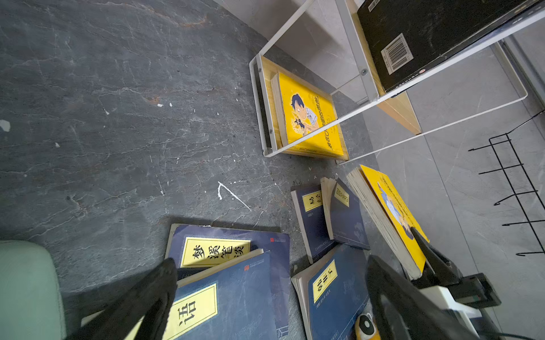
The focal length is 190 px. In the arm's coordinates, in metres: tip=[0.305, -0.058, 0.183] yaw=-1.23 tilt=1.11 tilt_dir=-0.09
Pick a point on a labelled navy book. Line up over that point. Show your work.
Labelled navy book: at (341, 201)
Where the gripper would land: (171, 271)
Error right in the image ~ 0.347 m
Error up in the image ~ 0.134 m
Image right, in the arm's axes = (cos(yaw), sin(yaw)) = (cos(-1.23), sin(-1.23)) = (0.334, -0.942)
Image up, in the arm's axes = (-sin(yaw), cos(yaw)) = (0.942, 0.334)
Move = error right * image right + error up * image up = 0.347 * (0.334, -0.942) + 0.134 * (0.942, 0.334) = (0.242, -0.282) m
Goal = tip + move = (0.305, -0.058) + (0.242, -0.282) = (0.547, -0.340) m
Distance to move = sqrt(0.242**2 + (-0.282)**2) = 0.372 m
Lined up before the move (within 0.02 m)? 0.372 >= 0.02, so no
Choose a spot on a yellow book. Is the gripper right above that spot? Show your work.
Yellow book: at (371, 184)
Where the gripper would land: (171, 271)
Error right in the image ~ 0.205 m
Error up in the image ~ 0.098 m
Image right, in the arm's axes = (cos(yaw), sin(yaw)) = (cos(-1.23), sin(-1.23)) = (0.334, -0.942)
Image up, in the arm's axes = (-sin(yaw), cos(yaw)) = (0.942, 0.334)
Move = error right * image right + error up * image up = 0.205 * (0.334, -0.942) + 0.098 * (0.942, 0.334) = (0.161, -0.160) m
Goal = tip + move = (0.305, -0.058) + (0.161, -0.160) = (0.466, -0.218) m
Distance to move = sqrt(0.161**2 + (-0.160)**2) = 0.227 m
Lined up (within 0.02 m)? 0.227 >= 0.02, so no
